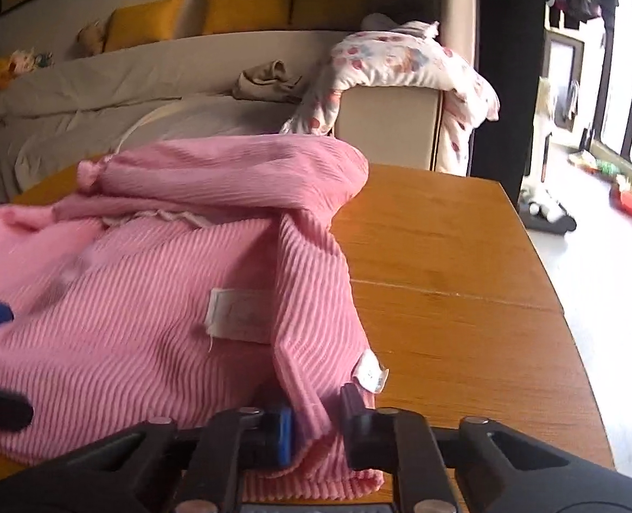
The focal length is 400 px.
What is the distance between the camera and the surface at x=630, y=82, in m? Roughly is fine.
Estimated at 2.38 m.
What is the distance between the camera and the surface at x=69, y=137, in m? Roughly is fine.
Estimated at 1.15 m.
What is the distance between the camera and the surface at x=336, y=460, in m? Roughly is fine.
Estimated at 0.11 m.
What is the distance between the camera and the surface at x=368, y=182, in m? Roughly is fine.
Estimated at 0.42 m.
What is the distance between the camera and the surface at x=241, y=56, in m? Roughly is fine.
Estimated at 1.44 m.
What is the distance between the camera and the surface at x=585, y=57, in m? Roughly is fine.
Estimated at 2.80 m.
